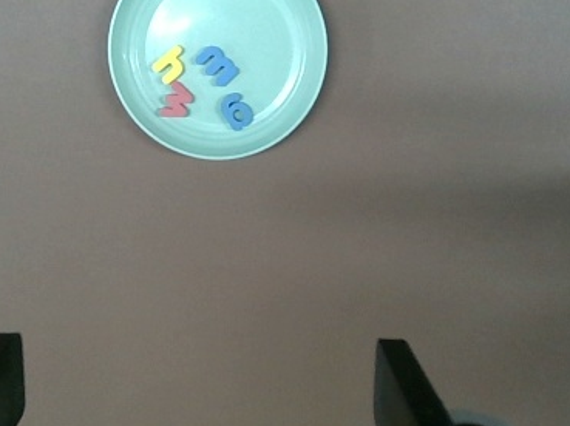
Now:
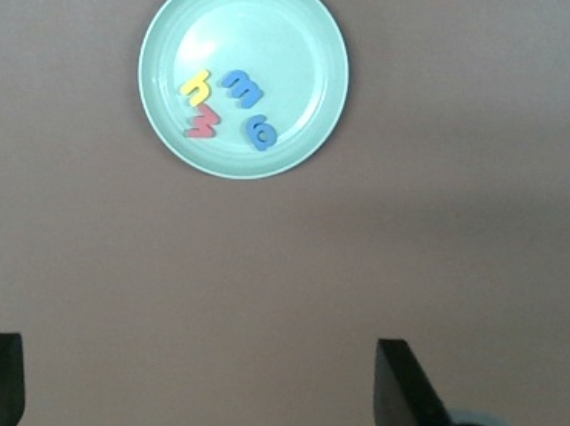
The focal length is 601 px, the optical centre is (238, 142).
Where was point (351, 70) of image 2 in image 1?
[330, 46]
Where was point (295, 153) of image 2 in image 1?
[272, 133]
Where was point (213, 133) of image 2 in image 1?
[187, 112]
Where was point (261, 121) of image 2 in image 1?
[237, 99]
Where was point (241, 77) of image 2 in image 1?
[216, 54]
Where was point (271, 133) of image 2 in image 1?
[247, 112]
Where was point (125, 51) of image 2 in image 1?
[94, 26]
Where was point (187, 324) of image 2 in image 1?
[161, 309]
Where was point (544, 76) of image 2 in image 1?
[527, 53]
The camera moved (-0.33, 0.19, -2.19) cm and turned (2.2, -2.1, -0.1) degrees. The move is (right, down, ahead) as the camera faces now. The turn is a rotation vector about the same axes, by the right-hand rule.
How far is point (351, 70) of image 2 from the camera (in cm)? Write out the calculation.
Match in image 1: (330, 46)
Lens distortion: small
Without the rotation = (330, 46) rotated by (-2.2, 2.1, 0.1) degrees = (352, 69)
Disparity in x = 352 - 351 = 1 px, too small to triangulate
Depth ≈ 58.9 cm
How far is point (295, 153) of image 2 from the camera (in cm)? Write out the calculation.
Match in image 1: (272, 133)
Lens distortion: small
Without the rotation = (272, 133) rotated by (-2.2, 2.1, 0.1) degrees = (294, 156)
Disparity in y = 156 - 153 = 3 px, too small to triangulate
Depth ≈ 58.0 cm
